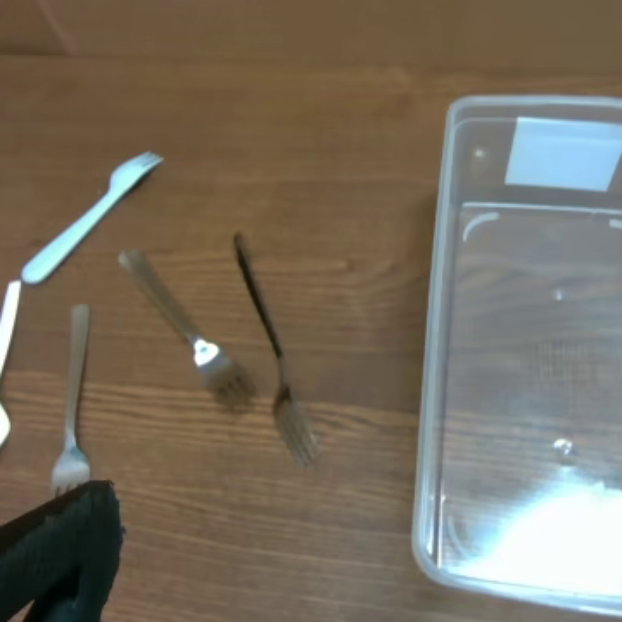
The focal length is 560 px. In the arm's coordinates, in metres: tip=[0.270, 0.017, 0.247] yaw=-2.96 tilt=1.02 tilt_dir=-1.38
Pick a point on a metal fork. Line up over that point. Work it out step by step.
Metal fork: pixel (216, 367)
Going straight down, the gripper lands at: (402, 620)
Error right in the image ≈ -0.131 m
Error up in the image ≈ 0.156 m
Image right, in the arm's axes = (cos(yaw), sin(yaw)) = (cos(-2.96), sin(-2.96)) = (-0.984, -0.181)
Image up, in the arm's axes = (-sin(yaw), cos(yaw)) = (0.181, -0.984)
Move = error right · image right + error up · image up = -0.131 · (-0.984, -0.181) + 0.156 · (0.181, -0.984) = (0.157, -0.130) m
Goal = tip + move = (0.270, 0.017) + (0.157, -0.130) = (0.427, -0.113) m
Distance to move = √(0.157² + (-0.130)²) = 0.204 m
Already lined up (within 0.02 m)? 0.204 ≥ 0.02, so no
